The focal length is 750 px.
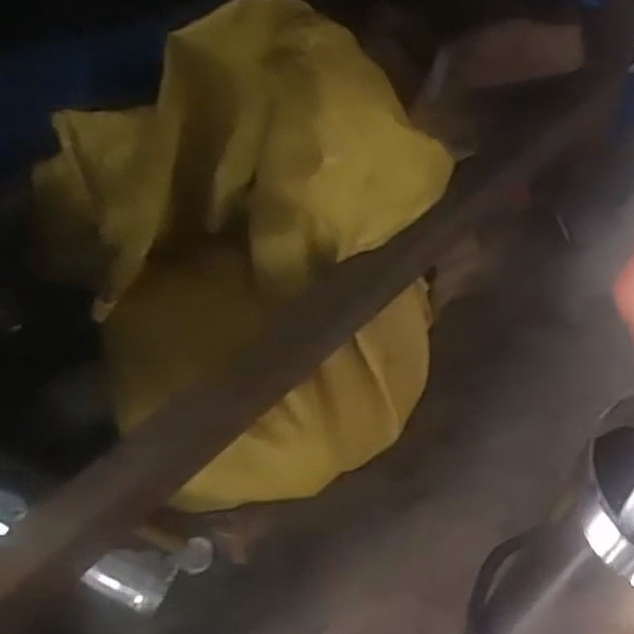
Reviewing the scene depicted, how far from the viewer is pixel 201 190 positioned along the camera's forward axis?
768mm

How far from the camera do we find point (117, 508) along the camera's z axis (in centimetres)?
52.1

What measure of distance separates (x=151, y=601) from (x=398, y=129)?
434mm

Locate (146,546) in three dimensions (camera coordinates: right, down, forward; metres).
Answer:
(-0.146, 0.197, 0.642)

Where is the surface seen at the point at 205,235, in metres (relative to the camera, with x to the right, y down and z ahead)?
(-0.114, -0.083, 0.771)

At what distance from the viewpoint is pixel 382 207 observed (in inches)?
24.28

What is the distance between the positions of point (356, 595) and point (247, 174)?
0.415 m

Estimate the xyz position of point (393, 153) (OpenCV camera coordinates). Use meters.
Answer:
(0.060, -0.127, 0.586)

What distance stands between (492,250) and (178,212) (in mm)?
340

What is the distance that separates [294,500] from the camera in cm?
69.2

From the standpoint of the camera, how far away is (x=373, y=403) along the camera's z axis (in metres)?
0.711

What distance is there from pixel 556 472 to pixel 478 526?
10.7 cm

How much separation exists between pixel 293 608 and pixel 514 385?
340mm

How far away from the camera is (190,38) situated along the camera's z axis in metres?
0.653

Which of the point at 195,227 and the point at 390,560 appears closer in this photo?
the point at 390,560

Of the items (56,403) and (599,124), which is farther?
(599,124)

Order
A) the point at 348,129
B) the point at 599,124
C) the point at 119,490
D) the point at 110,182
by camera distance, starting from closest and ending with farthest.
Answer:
the point at 119,490 < the point at 348,129 < the point at 110,182 < the point at 599,124

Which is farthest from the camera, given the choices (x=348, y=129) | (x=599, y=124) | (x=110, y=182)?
(x=599, y=124)

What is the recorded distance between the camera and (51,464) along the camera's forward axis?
687 mm

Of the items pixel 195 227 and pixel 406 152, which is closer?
pixel 406 152

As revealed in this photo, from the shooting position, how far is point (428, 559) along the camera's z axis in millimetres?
684

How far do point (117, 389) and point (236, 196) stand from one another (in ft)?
0.744

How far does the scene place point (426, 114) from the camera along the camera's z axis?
0.755m
